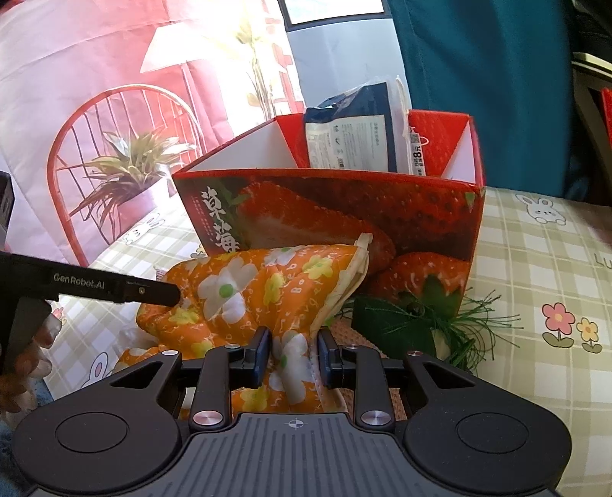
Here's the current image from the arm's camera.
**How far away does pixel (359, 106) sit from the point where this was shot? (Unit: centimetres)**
Depth: 29.8cm.

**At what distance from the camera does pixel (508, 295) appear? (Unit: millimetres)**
218mm or so.

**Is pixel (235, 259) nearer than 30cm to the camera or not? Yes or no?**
yes

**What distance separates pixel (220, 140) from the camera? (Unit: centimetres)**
Approximately 71.1cm.

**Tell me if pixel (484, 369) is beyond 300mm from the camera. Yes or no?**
no

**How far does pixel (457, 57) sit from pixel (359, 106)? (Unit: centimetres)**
19.7cm or so.

